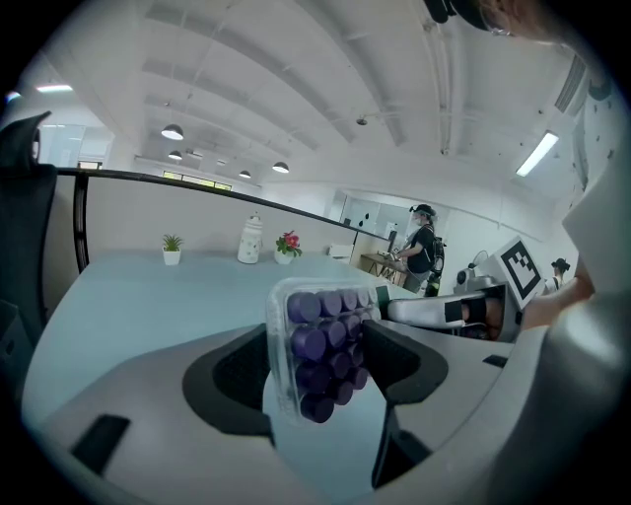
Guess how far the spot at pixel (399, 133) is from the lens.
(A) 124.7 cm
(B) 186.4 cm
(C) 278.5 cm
(C) 278.5 cm
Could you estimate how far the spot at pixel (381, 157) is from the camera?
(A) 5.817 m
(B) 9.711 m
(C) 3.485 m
(C) 3.485 m
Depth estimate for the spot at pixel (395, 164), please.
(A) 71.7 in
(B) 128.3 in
(B) 128.3 in
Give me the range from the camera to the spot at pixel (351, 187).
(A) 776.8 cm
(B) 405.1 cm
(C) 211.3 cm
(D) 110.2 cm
(B) 405.1 cm
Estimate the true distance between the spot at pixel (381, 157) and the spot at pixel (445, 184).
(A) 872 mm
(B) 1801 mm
(B) 1801 mm
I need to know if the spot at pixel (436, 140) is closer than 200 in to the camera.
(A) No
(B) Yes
(B) Yes
